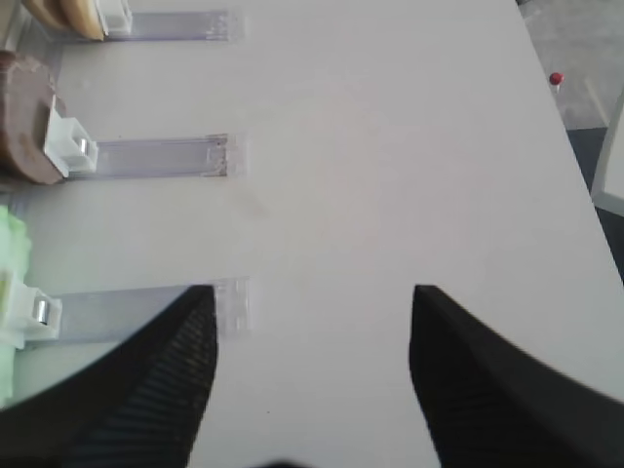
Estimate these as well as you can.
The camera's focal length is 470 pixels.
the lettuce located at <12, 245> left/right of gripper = Left.
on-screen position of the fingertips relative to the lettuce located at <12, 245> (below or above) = Below.
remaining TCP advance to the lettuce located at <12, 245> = 0.16 m.
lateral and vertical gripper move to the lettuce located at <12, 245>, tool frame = 0.18 m left, 0.05 m down.
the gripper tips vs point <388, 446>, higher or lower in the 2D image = Higher.
